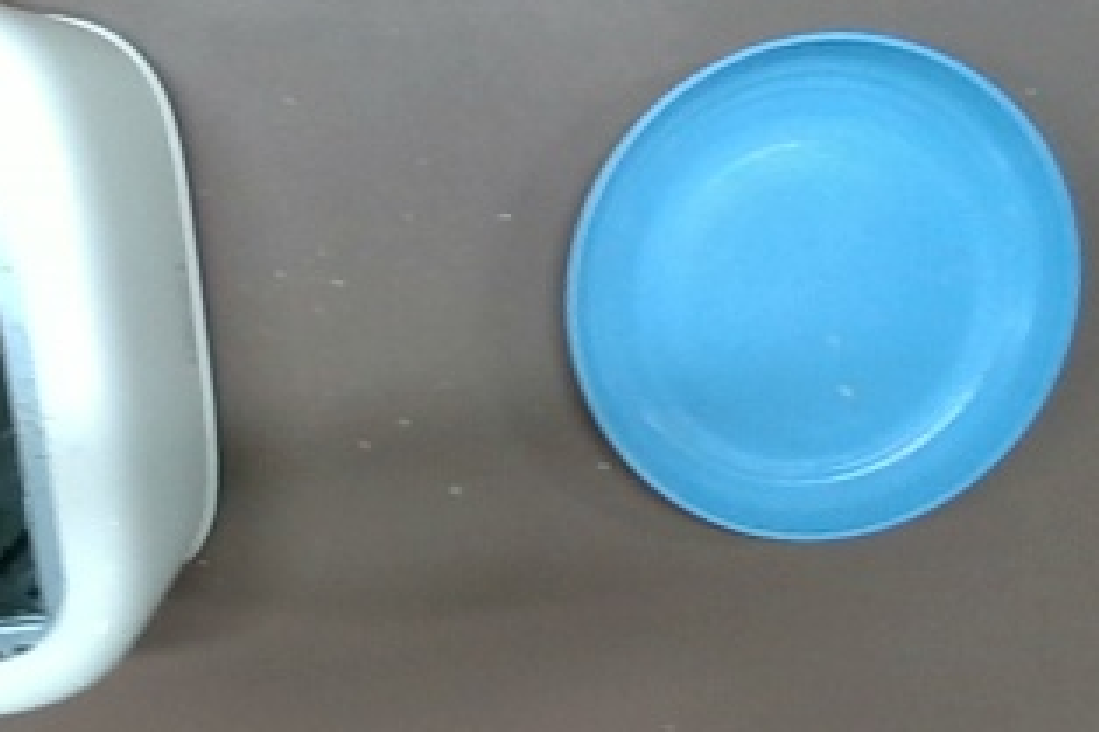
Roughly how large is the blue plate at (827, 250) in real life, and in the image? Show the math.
Real size ≈ 19.8 cm
Edge pixels: (568, 285), (1079, 285)
Apparent size = 1079 − 568 = 511 px
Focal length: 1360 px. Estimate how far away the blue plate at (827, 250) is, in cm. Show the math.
Depth = focal length × real size ÷ apparent size = 1360 × 19.8 ÷ 511 = 52.7 cm
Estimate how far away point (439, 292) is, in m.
0.556
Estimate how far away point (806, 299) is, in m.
0.546
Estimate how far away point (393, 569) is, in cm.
58.2
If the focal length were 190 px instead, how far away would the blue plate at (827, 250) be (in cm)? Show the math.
Depth = focal length × real size ÷ apparent size = 190 × 19.8 ÷ 511 = 7.4 cm
